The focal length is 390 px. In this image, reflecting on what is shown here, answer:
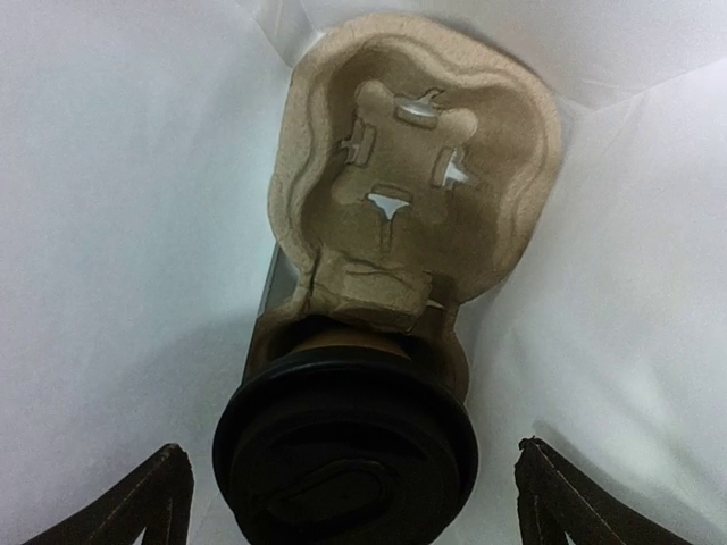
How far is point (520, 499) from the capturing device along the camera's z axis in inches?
3.51

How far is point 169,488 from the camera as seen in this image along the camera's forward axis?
0.081 m

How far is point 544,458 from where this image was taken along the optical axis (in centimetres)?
8.0

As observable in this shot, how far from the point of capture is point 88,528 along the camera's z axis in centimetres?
5.2

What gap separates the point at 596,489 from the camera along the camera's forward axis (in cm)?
6.3

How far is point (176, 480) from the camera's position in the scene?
0.085 meters

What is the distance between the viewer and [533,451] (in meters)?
0.086
